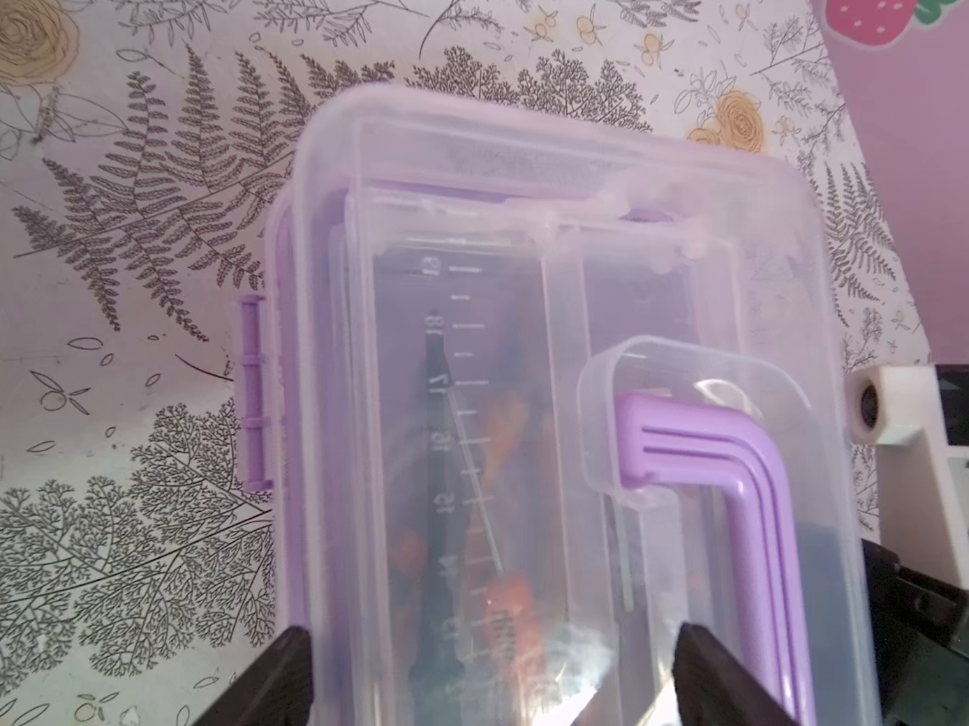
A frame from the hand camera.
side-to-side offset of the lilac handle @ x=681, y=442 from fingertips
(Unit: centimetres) Best guess: 4.4 cm to the right.
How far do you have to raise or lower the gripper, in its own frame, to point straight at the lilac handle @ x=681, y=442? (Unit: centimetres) Move 2.7 cm up.
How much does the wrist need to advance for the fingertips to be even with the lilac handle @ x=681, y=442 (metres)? 0.030 m more.
